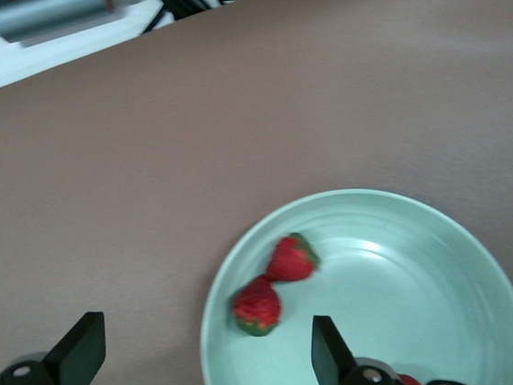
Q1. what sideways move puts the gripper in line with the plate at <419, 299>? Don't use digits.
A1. Right: one hundred thirty-nine millimetres.

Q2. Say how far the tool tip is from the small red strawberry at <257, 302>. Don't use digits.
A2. Sixty-five millimetres.

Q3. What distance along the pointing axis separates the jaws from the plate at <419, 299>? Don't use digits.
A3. Seventy-four millimetres.

